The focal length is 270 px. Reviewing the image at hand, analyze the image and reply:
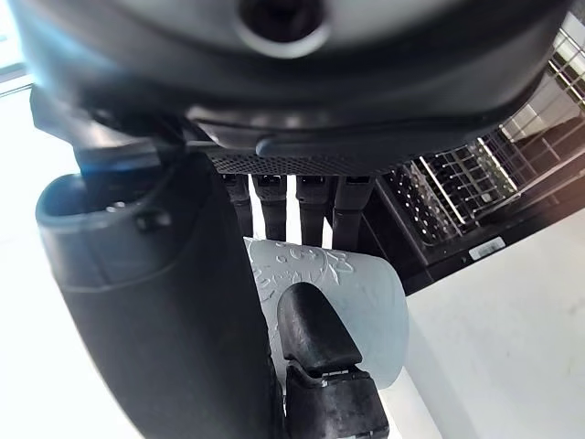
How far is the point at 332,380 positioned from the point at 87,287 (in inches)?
2.91

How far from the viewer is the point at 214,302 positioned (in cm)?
5.6

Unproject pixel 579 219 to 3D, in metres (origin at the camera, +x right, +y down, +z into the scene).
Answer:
(0.398, -0.015, 0.378)

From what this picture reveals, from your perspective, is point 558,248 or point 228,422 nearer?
point 228,422

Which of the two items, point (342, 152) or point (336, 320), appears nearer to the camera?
point (342, 152)

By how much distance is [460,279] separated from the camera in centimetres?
34.6

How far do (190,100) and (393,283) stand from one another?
12.1 centimetres

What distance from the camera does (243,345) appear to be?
0.065 metres

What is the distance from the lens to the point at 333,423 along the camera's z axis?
82mm

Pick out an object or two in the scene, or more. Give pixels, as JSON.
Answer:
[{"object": "cup", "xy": [353, 293]}]

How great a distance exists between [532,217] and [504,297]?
5.26 inches

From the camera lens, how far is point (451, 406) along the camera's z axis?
0.287 meters

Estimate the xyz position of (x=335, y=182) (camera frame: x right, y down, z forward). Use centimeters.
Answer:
(2.2, -2.4, 13.7)

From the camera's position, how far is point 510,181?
392mm

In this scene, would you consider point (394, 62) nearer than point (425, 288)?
Yes

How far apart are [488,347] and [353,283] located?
0.970 feet

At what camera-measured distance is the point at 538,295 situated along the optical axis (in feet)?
1.113

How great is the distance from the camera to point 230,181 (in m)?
0.126
